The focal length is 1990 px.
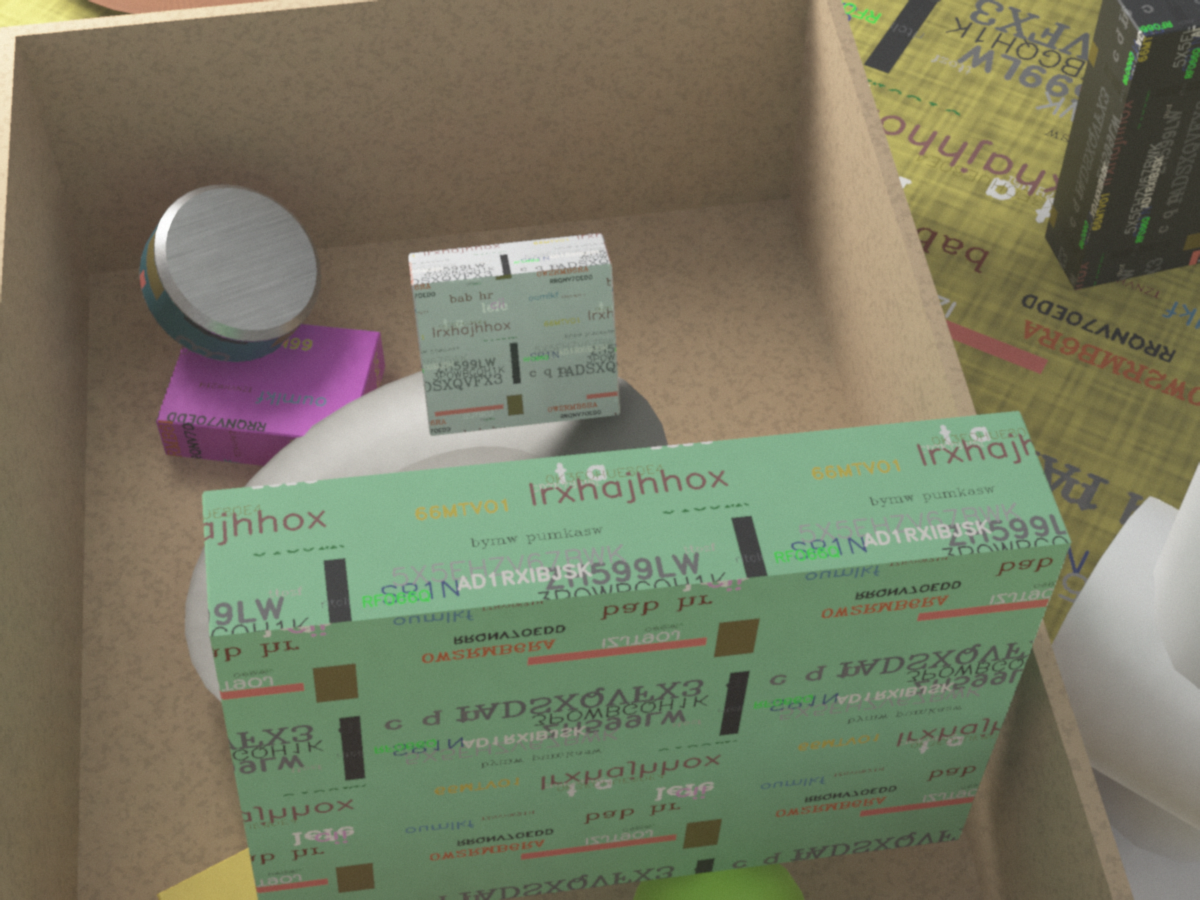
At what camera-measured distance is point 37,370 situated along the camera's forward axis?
2.974 ft

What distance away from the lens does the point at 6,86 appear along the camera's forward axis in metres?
0.925

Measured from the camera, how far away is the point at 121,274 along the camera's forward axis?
3.539ft

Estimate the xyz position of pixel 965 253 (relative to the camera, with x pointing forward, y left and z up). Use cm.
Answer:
(108.7, -19.9, 10.7)

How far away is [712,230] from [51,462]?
38.3 cm

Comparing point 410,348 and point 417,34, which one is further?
point 410,348

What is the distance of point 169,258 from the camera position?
96.0 cm

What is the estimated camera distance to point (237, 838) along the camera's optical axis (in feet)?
2.873

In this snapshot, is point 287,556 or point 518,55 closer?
point 287,556

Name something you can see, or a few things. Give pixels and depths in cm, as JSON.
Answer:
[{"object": "box", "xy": [625, 657], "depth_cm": 65.2}]

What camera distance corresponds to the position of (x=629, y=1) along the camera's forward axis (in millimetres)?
982

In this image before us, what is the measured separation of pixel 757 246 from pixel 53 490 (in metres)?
0.401

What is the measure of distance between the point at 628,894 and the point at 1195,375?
16.31 inches

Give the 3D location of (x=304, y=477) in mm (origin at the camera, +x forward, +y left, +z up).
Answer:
(959, 142, -13)

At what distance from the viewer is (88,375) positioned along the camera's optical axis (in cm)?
103.6

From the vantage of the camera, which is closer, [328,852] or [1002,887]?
[328,852]

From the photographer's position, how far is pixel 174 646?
93.6cm
